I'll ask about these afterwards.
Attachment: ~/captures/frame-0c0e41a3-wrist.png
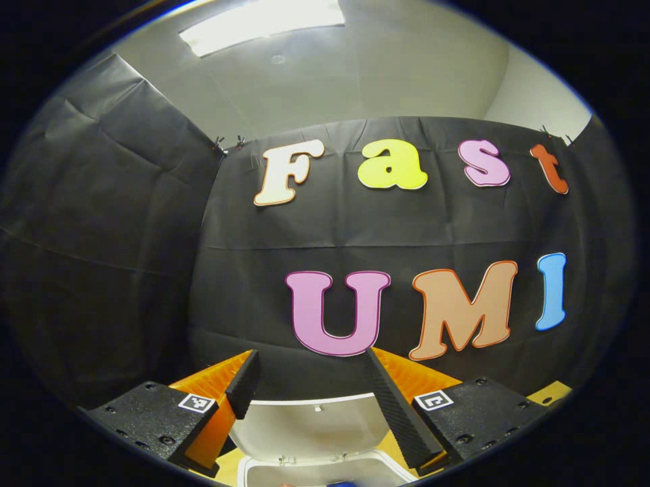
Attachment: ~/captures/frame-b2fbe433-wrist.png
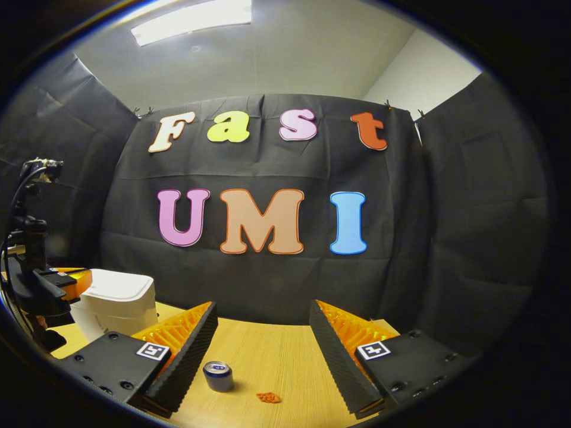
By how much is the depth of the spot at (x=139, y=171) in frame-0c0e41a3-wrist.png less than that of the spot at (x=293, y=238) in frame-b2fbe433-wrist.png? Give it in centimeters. 33.0 centimeters
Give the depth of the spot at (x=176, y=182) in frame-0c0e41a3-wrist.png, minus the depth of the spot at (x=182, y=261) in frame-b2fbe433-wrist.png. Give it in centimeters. -14.7 centimeters
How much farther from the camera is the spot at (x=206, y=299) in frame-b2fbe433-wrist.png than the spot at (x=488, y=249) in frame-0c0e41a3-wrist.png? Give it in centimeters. 24.6 centimeters
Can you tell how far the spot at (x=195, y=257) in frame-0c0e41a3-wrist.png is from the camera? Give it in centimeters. 70.4 centimeters
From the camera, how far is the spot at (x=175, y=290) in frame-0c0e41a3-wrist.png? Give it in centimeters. 58.8 centimeters
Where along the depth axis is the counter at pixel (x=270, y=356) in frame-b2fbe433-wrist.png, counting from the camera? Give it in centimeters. 40.5 centimeters
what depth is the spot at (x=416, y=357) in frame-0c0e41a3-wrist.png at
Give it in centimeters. 44.7 centimeters
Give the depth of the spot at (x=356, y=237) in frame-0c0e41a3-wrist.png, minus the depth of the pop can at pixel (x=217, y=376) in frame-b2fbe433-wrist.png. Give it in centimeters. 35.0 centimeters
